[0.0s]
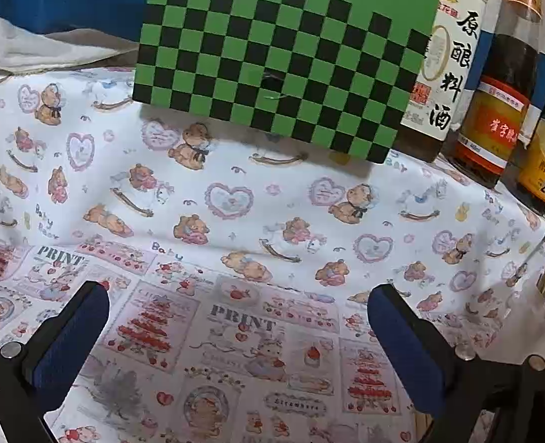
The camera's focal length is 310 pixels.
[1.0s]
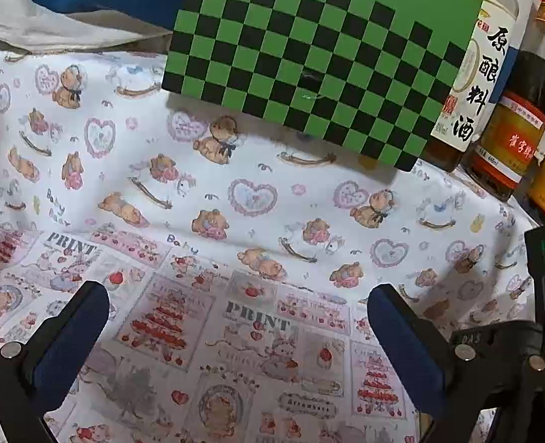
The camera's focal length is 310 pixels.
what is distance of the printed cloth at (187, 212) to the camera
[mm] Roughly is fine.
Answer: Roughly 242 millimetres from the viewpoint.
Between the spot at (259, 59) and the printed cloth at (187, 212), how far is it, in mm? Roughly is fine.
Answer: Just about 135 millimetres.
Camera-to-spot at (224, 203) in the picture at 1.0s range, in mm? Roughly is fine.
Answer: Depth: 236 millimetres.
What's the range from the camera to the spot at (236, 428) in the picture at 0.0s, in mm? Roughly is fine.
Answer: Looks like 160 millimetres.
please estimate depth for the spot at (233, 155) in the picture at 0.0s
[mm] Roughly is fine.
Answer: 215 millimetres or so.
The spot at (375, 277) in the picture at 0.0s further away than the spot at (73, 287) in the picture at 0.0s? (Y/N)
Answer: Y.
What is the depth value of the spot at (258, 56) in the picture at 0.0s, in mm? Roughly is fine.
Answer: I'd say 159 millimetres.
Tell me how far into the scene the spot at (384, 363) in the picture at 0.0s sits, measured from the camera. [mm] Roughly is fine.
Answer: Depth: 236 millimetres.
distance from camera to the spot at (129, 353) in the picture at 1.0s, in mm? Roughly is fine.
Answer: It's roughly 172 millimetres from the lens.
